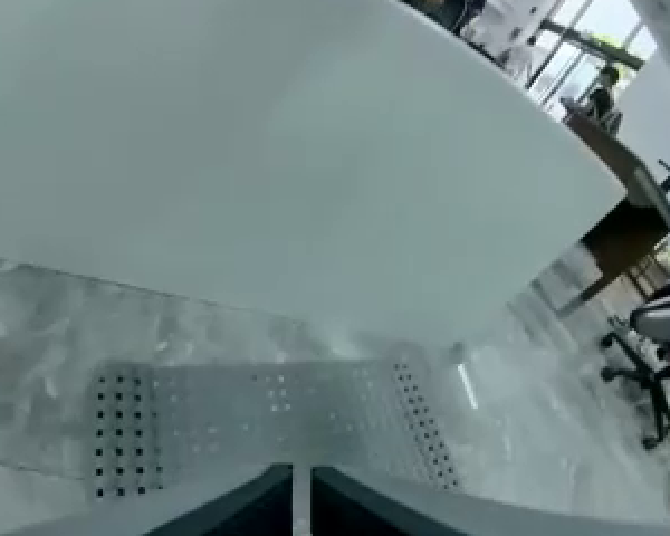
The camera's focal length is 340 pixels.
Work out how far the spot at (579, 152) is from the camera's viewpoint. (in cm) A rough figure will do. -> 52 cm
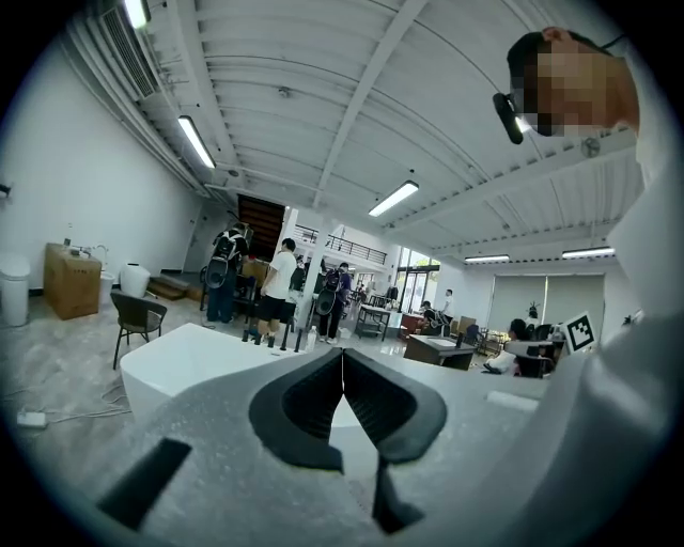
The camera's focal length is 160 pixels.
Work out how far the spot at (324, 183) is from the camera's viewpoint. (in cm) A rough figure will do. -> 244 cm
